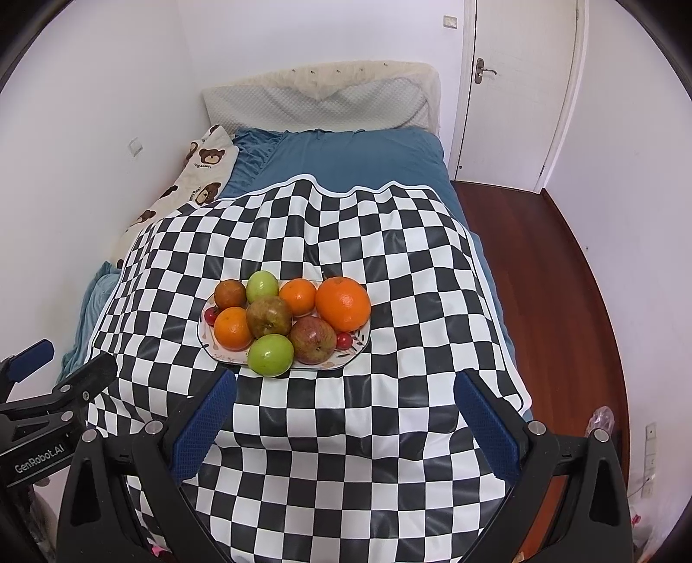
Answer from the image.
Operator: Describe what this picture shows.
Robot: A plate of mixed fruit sits on a black-and-white checkered cloth spread over a bed, with dark gripper arms in the foreground and a white door in the back.
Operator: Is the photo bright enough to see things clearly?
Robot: Yes, the room is brightly and evenly lit, and the main objects are clear.
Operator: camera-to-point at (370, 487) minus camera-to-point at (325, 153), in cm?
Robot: My estimate is -101.9cm.
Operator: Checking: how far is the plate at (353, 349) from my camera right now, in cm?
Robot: The camera is 38.9cm from the plate at (353, 349).
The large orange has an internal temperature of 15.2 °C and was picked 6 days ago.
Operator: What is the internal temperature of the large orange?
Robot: The large orange's internal temperature is 15.2 °C.
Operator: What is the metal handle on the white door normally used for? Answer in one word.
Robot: Opening
